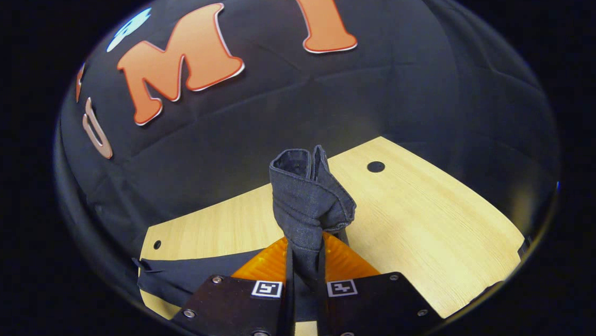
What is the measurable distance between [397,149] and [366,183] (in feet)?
0.75

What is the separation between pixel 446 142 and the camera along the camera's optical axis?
0.56m

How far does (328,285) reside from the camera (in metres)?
0.06

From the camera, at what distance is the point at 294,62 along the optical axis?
34.8cm

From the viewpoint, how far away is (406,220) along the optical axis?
311 mm

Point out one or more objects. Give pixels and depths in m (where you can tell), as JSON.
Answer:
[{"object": "table", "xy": [440, 234]}, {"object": "jeans", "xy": [309, 202], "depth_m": 0.120}]

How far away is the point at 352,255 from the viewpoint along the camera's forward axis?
0.317ft

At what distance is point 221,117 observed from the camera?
1.292 ft

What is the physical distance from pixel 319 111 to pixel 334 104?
0.174 ft

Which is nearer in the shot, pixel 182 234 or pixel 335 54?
pixel 335 54

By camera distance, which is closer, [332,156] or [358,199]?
[358,199]

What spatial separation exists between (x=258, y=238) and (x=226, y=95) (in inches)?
16.44

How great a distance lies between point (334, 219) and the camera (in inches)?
5.44

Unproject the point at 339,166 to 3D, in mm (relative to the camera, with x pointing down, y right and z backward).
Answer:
(-5, 137, -552)

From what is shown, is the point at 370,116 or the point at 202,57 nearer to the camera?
the point at 202,57

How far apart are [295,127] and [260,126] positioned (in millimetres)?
102

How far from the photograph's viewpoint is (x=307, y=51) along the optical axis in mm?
333

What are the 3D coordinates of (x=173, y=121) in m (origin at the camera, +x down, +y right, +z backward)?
(-0.138, -0.338, -0.356)
